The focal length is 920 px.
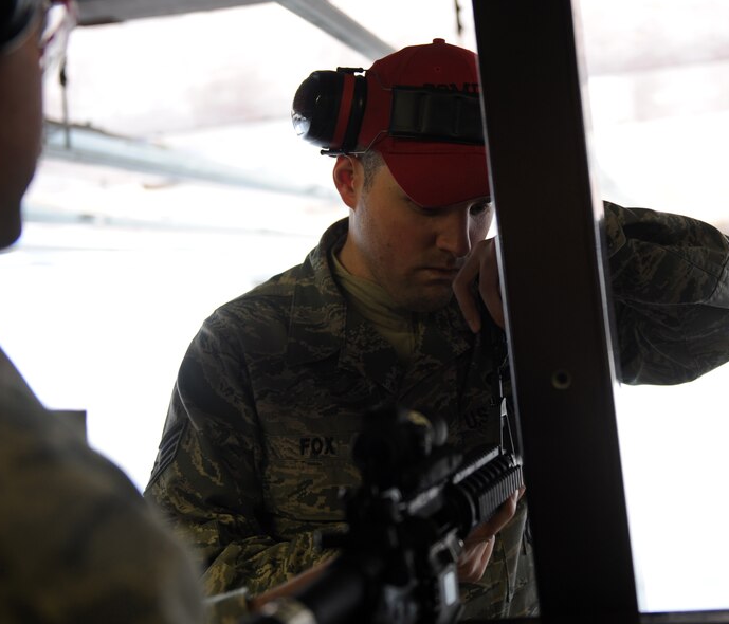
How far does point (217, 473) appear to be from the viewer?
144 centimetres

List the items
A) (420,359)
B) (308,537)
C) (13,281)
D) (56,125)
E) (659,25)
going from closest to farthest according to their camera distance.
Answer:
(308,537)
(420,359)
(56,125)
(659,25)
(13,281)

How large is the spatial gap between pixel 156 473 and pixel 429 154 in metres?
0.69

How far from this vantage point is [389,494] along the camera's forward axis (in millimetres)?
691

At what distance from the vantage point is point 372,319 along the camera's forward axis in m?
1.65

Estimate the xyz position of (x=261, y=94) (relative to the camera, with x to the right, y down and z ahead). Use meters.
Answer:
(-0.52, -1.11, 4.69)

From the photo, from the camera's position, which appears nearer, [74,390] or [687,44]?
[687,44]

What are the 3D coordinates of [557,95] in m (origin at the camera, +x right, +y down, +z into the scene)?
(0.18, -0.20, 0.85)

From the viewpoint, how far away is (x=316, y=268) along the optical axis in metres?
1.68

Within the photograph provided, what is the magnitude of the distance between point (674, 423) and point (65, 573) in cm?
717

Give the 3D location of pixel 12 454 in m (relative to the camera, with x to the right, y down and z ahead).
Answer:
(-0.16, 0.06, 0.41)

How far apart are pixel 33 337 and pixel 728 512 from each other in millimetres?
4832

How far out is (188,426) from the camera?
1502 mm

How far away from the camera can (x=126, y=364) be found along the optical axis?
7092 millimetres

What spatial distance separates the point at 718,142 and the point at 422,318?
14.2ft

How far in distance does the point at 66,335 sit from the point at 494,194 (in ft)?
20.3

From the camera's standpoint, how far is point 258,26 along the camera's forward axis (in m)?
4.17

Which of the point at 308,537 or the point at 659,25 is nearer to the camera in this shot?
the point at 308,537

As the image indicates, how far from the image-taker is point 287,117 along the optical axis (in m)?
4.80

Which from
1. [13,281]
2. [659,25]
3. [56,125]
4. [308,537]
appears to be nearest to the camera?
[308,537]

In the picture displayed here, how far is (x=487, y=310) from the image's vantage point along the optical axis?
145cm

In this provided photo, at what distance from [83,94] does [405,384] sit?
3589 mm

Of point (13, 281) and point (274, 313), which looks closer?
point (274, 313)
